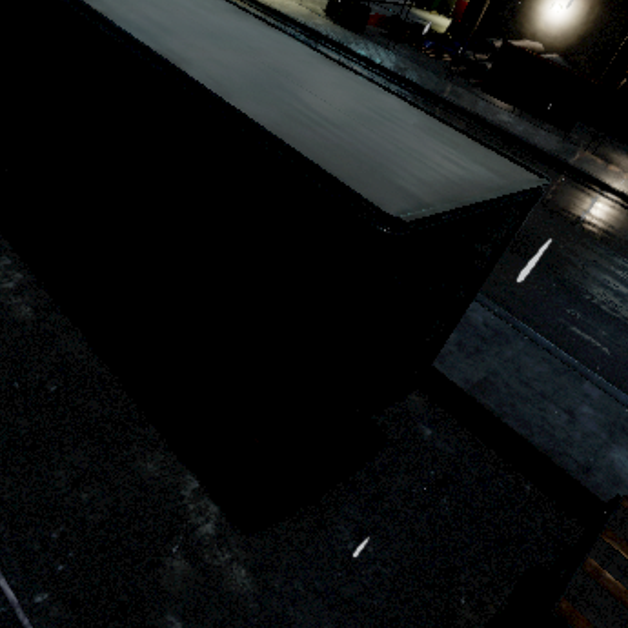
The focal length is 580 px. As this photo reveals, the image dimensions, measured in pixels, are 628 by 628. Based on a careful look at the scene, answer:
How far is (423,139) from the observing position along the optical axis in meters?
5.91

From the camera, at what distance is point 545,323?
1214 cm

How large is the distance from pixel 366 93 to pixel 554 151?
1715 cm

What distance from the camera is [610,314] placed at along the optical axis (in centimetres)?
1343

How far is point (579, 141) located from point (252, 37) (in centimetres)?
2117

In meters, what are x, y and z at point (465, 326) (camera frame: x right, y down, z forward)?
(2.54, 0.22, 10.50)

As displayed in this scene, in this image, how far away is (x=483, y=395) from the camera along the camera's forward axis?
9110 mm

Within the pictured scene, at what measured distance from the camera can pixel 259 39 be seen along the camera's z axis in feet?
23.2

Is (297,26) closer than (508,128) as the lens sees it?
No

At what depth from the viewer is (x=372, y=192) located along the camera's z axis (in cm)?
449

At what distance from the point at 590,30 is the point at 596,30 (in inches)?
9.4

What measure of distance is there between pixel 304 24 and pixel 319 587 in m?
24.9

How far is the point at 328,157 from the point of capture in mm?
4768

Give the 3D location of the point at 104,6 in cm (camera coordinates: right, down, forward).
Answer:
(-231, -336, 618)

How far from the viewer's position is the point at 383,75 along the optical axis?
2371 centimetres

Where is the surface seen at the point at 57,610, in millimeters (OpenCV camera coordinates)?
(-2375, 2728, 5060)

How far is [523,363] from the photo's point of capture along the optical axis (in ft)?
33.5

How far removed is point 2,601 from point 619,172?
75.9ft

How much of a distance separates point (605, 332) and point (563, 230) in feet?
15.6
